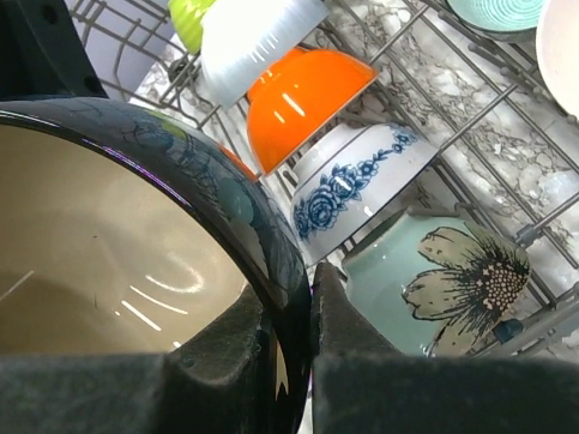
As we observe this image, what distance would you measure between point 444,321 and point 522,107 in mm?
212

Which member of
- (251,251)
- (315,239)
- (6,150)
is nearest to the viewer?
(251,251)

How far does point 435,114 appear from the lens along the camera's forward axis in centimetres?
39.0

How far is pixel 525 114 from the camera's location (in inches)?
13.20

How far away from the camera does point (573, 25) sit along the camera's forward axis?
0.819 ft

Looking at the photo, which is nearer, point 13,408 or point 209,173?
point 13,408

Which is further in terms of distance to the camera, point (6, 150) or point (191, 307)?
point (191, 307)

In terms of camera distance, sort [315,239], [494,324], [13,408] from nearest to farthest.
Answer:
[13,408] < [494,324] < [315,239]

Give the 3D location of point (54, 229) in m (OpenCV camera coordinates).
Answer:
(-0.078, 0.004, 0.160)

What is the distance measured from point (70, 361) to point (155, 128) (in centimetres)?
8.9

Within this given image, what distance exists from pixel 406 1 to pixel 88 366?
0.462 metres

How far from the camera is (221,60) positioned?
0.363 m

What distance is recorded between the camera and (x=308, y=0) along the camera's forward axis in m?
0.358

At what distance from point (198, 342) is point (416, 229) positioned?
18.5cm

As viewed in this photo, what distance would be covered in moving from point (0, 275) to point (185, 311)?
0.060 meters

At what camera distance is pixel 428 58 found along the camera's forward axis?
405 mm

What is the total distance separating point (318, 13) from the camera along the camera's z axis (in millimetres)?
357

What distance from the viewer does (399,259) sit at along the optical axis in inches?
9.44

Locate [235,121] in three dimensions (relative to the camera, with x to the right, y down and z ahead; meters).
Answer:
(-0.061, -0.109, 0.540)

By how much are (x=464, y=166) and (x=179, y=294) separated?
0.896 ft

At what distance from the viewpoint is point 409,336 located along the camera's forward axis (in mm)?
224

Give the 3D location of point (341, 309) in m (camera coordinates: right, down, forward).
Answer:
(0.011, 0.020, 0.100)
